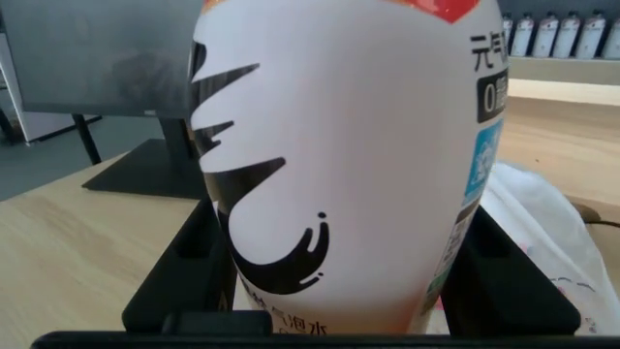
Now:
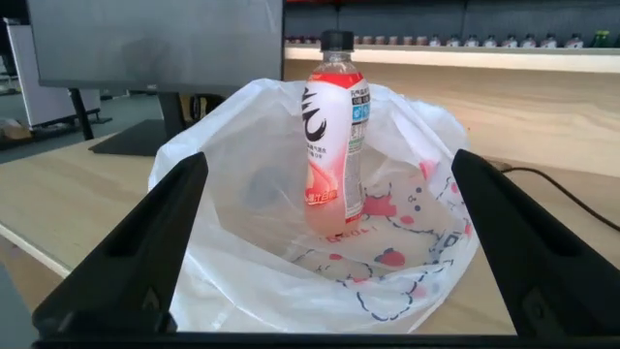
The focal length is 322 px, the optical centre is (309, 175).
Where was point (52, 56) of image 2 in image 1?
[34, 77]
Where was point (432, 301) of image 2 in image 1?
out of view
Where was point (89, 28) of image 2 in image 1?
[73, 44]
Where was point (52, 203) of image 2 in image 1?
[34, 273]
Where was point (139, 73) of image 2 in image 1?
[135, 96]
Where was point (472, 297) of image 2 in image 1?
out of view
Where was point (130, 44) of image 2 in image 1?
[122, 61]
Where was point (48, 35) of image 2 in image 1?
[27, 52]
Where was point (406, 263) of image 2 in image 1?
out of view
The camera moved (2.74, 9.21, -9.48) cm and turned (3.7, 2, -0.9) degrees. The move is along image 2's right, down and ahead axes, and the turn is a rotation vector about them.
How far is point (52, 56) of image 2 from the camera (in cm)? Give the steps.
Match in image 1: (34, 77)
Lens distortion: small
Without the rotation = (34, 77) rotated by (-3.7, -2, 0.9) degrees = (21, 92)
Disparity in y = 92 - 56 = 36 px
Pixels from centre = 92 - 175 = -83 px
Depth = (focal length × move down - pixels from centre × move ahead) / disparity = (322 × 9.21 - (-83) × (-9.48)) / 36 = (2965.62 - 786.84) / 36 = 2178.78 / 36 = 60.5 cm
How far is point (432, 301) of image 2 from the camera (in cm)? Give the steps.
Match in image 1: out of view, so can't triangulate
Depth by eye ≈ 23.8 cm
